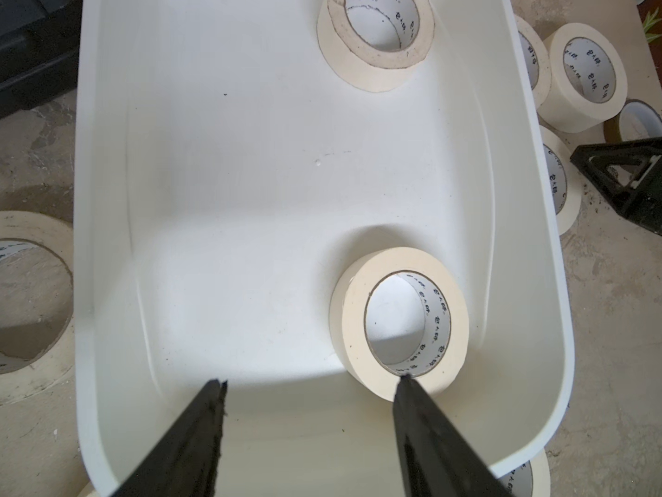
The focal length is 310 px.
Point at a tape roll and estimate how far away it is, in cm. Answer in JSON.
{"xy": [376, 14], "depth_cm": 35.0}
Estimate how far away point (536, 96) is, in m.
0.34
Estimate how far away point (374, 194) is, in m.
0.31
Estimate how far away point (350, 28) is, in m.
0.29
